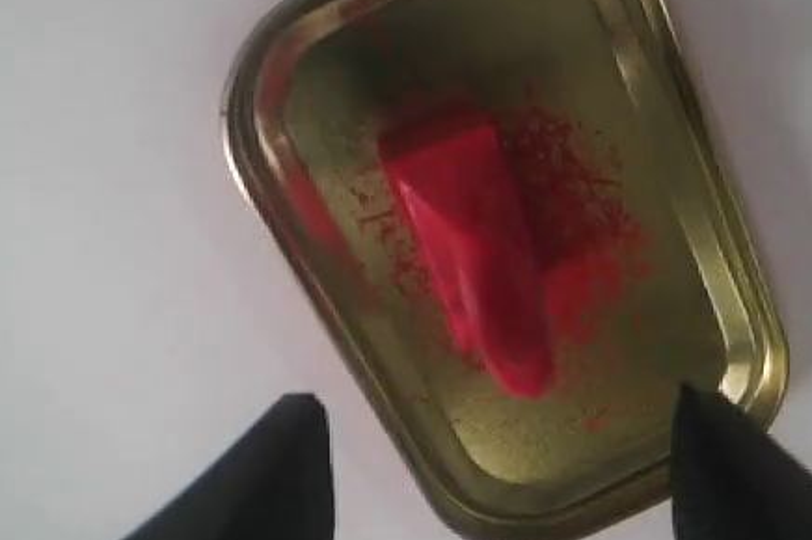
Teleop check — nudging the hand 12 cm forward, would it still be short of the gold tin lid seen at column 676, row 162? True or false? false
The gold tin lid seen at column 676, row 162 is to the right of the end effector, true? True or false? true
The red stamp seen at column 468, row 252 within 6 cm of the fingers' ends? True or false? true
